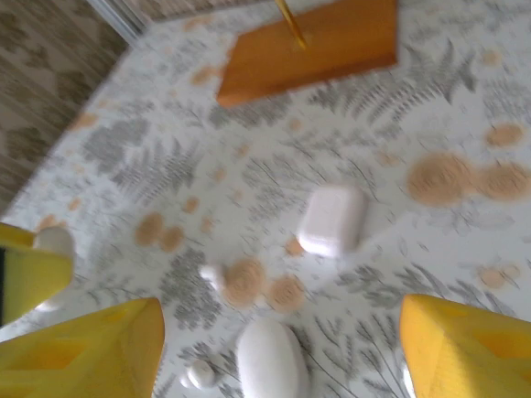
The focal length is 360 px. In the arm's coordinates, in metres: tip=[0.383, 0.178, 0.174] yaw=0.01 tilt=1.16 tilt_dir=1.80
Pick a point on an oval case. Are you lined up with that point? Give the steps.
Oval case: at (271, 360)
Spot straight below the gripper: (406, 390)
Offset right in the picture ≈ -0.073 m
Offset up in the picture ≈ 0.020 m
Picture right, in the arm's axes = (cos(yaw), sin(yaw)) = (cos(0.01), sin(0.01)) = (1.000, 0.010)
Picture up, in the arm's axes = (-sin(yaw), cos(yaw)) = (-0.010, 1.000)
Move = offset right × picture right + offset up × picture up = -0.073 × (1.000, 0.010) + 0.020 × (-0.010, 1.000) = (-0.073, 0.019) m
Goal = tip + move = (0.383, 0.178) + (-0.073, 0.019) = (0.310, 0.197) m
Length of the move = √((-0.073)² + 0.019²) = 0.075 m
Lined up (within 0.02 m)? 0.075 ≥ 0.02, so no
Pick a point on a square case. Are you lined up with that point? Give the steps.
Square case: at (331, 220)
Spot straight below the gripper: (406, 390)
Offset right in the picture ≈ -0.024 m
Offset up in the picture ≈ 0.109 m
Picture right, in the arm's axes = (cos(yaw), sin(yaw)) = (cos(0.01), sin(0.01)) = (1.000, 0.010)
Picture up, in the arm's axes = (-sin(yaw), cos(yaw)) = (-0.010, 1.000)
Move = offset right × picture right + offset up × picture up = -0.024 × (1.000, 0.010) + 0.109 × (-0.010, 1.000) = (-0.025, 0.109) m
Goal = tip + move = (0.383, 0.178) + (-0.025, 0.109) = (0.358, 0.287) m
Length of the move = √((-0.025)² + 0.109²) = 0.112 m
Lined up (within 0.02 m)? 0.112 ≥ 0.02, so no
